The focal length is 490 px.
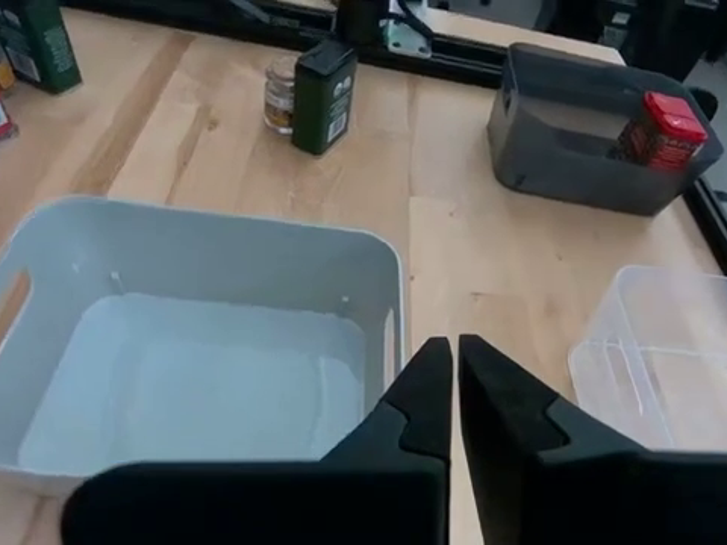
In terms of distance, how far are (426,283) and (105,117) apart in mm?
311

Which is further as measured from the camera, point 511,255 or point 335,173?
point 335,173

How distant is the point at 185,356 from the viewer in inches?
12.14

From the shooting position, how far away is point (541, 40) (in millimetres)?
678

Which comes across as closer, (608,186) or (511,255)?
(511,255)

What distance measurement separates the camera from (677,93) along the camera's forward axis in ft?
1.568

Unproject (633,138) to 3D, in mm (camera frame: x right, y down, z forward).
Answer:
(258, -128, 445)

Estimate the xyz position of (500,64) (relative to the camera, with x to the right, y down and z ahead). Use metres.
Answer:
(0.166, -0.252, 0.579)

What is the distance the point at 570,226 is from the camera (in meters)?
0.438

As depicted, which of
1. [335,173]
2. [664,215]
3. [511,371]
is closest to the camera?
[511,371]

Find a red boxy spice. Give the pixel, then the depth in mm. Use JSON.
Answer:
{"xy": [665, 129], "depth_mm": 407}

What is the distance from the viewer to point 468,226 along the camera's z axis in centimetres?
41.9

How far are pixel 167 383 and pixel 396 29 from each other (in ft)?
1.534

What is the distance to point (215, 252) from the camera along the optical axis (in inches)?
11.76

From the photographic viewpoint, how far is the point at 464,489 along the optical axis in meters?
0.279

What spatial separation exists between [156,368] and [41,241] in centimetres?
9.3

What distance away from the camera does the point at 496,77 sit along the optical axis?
22.18 inches

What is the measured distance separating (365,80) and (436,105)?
8.3 centimetres

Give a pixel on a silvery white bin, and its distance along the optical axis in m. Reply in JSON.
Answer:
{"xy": [187, 348], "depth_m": 0.311}
